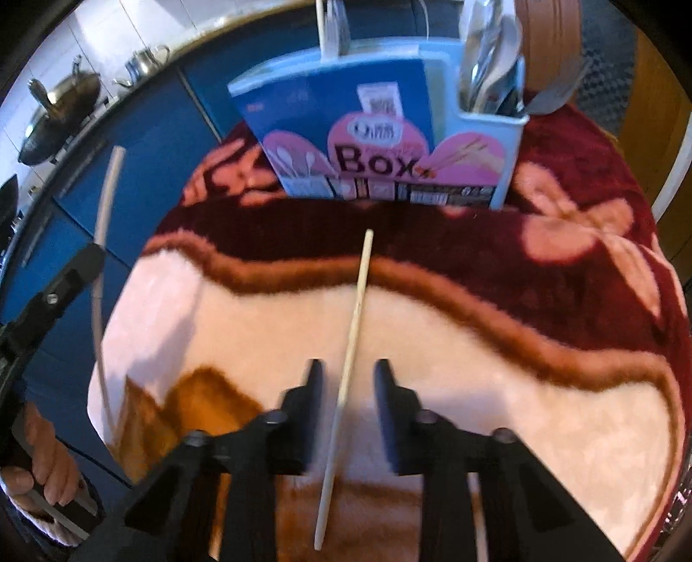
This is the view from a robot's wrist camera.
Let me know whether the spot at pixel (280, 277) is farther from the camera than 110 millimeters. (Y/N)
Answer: Y
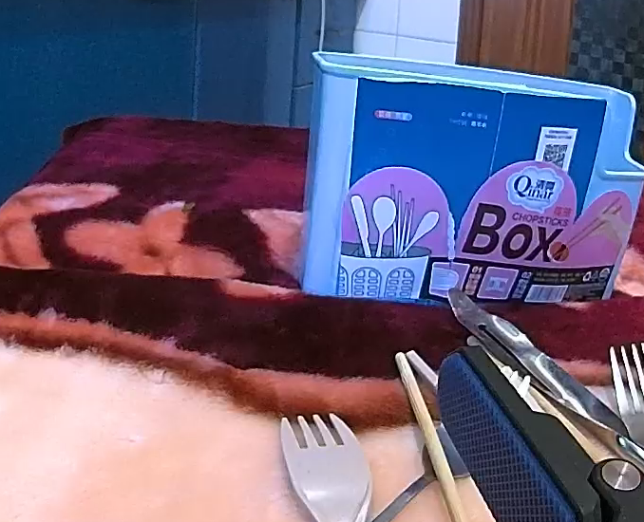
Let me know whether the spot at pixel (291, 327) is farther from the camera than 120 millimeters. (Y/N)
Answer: Y
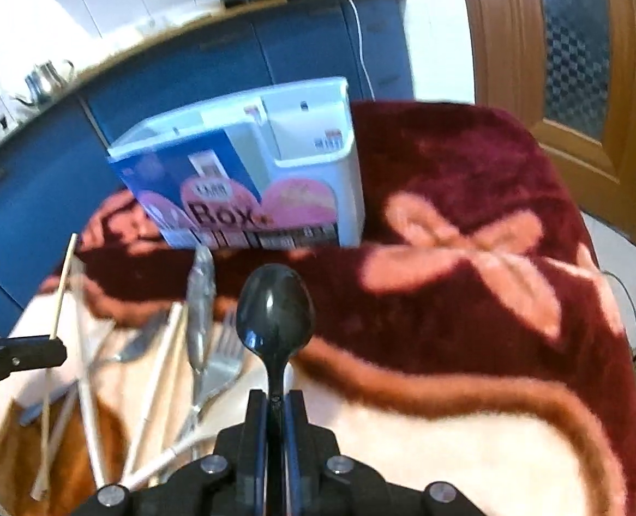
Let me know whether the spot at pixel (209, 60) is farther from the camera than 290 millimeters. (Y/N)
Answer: Y
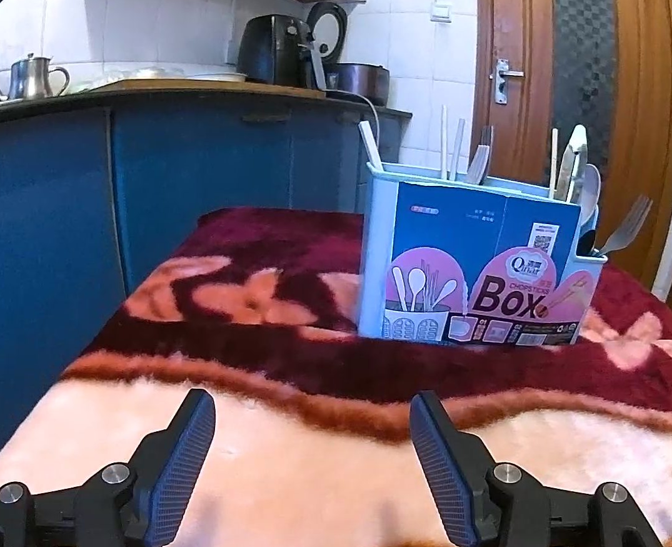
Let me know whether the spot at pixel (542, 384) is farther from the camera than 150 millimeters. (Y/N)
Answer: Y
